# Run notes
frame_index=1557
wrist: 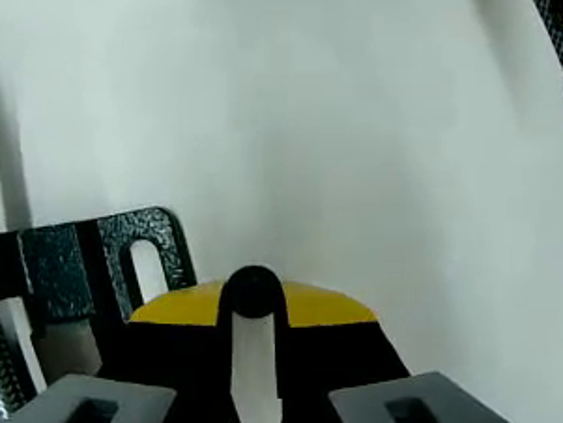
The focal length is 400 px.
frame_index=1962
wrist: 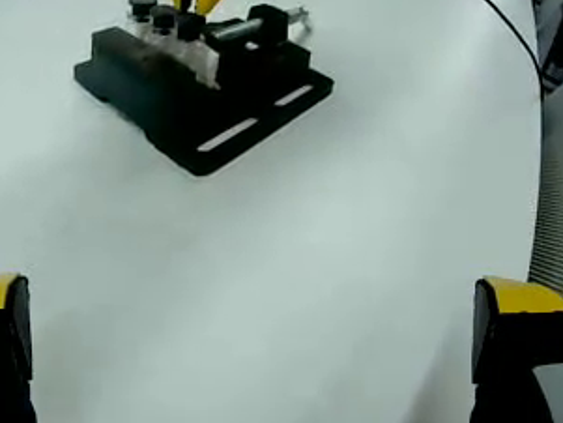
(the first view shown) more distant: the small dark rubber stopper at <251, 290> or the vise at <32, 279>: The small dark rubber stopper.
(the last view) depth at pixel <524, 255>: 22 cm.
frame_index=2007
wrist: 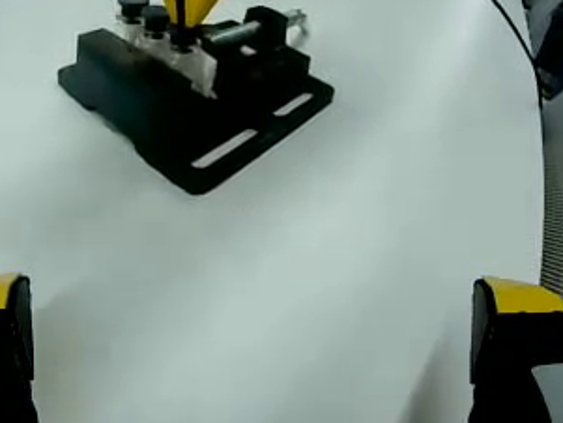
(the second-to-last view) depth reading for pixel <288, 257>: 19 cm.
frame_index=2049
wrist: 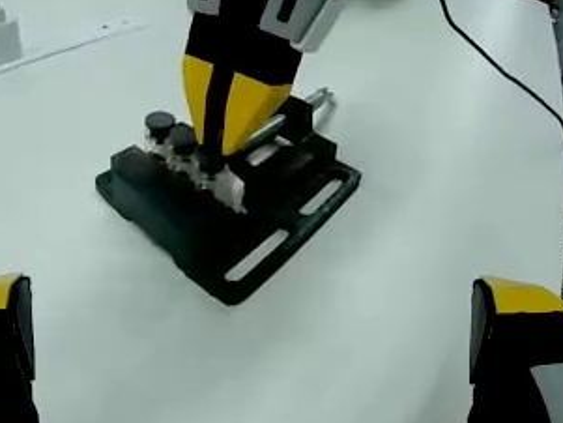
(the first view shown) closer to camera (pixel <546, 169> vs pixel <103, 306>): Pixel <103, 306>.
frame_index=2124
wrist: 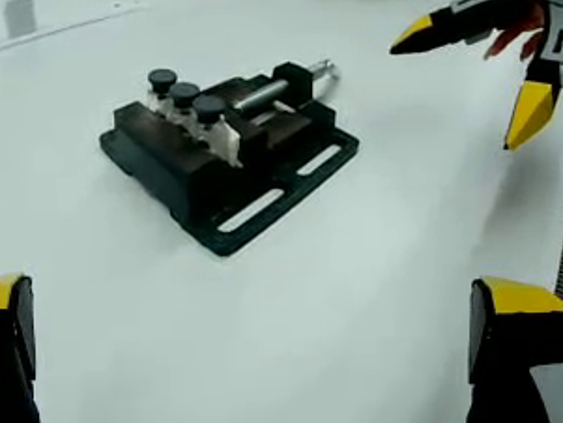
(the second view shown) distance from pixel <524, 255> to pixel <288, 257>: 15 cm.
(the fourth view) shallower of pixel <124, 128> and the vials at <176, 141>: The vials at <176, 141>.
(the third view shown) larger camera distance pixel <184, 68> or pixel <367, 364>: Pixel <184, 68>.
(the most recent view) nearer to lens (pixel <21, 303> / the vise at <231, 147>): Pixel <21, 303>.
